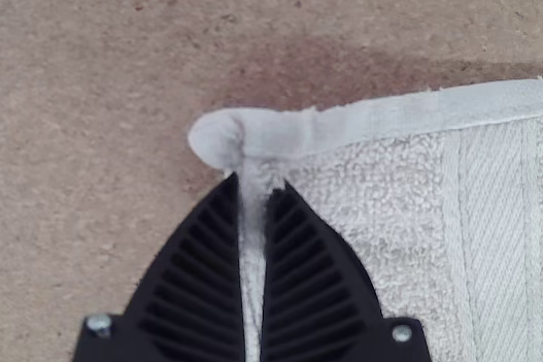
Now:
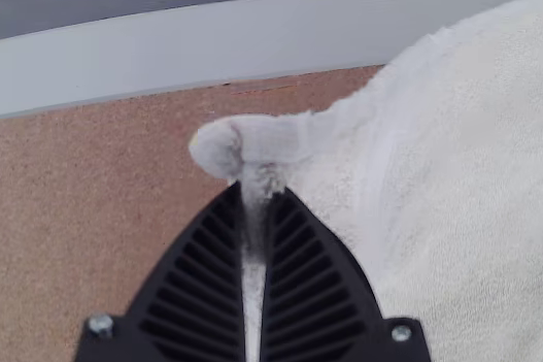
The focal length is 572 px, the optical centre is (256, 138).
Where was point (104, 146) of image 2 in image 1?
out of view
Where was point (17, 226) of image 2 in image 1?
[143, 145]
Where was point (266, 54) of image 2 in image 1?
out of view
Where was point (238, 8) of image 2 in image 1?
out of view
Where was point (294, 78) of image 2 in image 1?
out of view
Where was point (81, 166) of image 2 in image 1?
[312, 8]
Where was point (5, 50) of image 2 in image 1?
out of view
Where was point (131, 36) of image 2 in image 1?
out of view
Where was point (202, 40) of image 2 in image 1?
out of view
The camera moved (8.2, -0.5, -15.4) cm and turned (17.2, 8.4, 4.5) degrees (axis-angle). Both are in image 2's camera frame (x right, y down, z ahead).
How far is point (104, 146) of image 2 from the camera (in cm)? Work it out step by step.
Match in image 1: out of view, so can't triangulate
Depth ~ 28.3 cm
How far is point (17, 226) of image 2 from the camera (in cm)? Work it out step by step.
Match in image 1: (143, 145)
Lens distortion: too large to triangulate
Depth ~ 26.5 cm
